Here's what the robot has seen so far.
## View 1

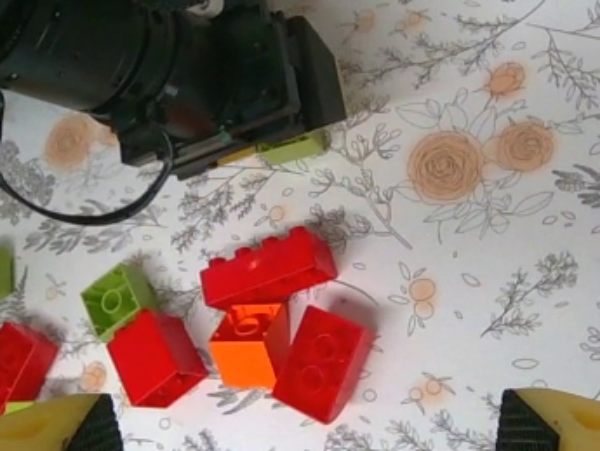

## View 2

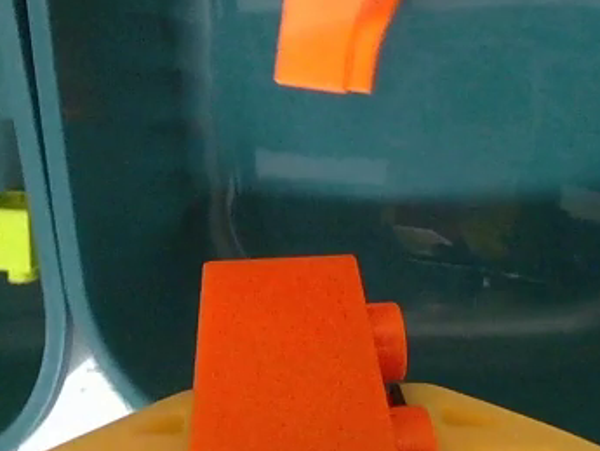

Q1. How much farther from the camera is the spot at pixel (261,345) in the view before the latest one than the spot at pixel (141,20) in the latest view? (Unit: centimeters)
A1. 14.9 centimetres.

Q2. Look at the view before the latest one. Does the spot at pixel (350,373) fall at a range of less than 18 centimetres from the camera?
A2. No.

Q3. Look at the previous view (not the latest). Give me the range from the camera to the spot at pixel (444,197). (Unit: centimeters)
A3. About 35.0 centimetres.

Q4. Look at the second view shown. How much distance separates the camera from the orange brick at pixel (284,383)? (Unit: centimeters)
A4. About 7.8 centimetres.

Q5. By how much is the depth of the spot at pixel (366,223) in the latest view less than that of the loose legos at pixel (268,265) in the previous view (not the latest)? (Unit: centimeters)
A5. 13.5 centimetres.

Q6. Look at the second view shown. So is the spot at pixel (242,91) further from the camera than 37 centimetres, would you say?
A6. No.

